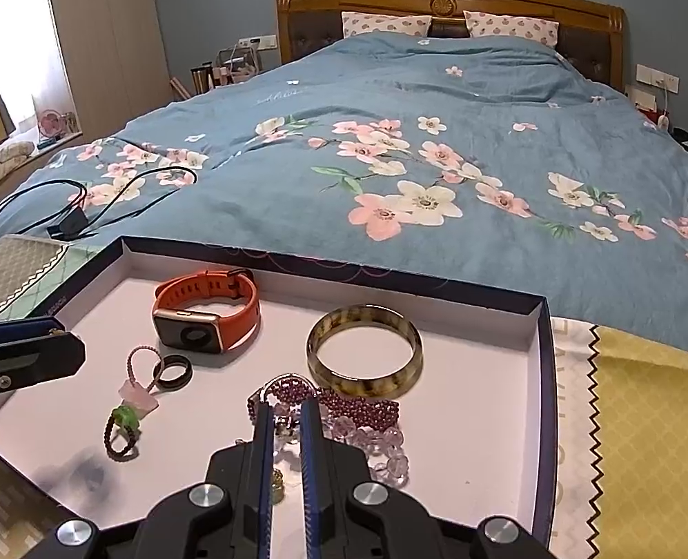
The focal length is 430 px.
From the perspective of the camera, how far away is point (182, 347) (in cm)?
23.0

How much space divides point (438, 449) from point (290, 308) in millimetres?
127

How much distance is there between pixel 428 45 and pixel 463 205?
1.439m

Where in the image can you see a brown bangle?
(364,350)

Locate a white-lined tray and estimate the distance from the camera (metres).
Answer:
(488,453), 0.175 metres

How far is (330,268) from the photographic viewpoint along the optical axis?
0.252 meters

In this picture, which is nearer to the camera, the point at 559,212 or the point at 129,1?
the point at 559,212

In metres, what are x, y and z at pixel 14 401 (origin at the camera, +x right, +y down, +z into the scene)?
(-0.201, 0.074, 0.195)

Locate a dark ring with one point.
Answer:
[170,371]

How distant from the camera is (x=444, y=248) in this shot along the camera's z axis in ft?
1.443

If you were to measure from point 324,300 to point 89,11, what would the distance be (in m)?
2.623

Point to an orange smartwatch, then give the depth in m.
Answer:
(205, 315), 0.219 m

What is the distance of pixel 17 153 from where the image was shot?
1.668 metres

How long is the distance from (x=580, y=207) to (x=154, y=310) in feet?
2.071

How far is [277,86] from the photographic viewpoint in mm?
1295

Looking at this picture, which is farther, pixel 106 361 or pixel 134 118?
pixel 134 118

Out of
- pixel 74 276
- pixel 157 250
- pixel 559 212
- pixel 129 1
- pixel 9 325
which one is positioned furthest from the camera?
pixel 129 1

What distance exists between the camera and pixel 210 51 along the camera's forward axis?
7.692 ft

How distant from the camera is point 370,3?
180.6cm

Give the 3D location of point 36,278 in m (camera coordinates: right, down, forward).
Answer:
(-0.275, -0.006, 0.310)

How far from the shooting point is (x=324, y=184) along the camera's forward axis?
52.0 centimetres
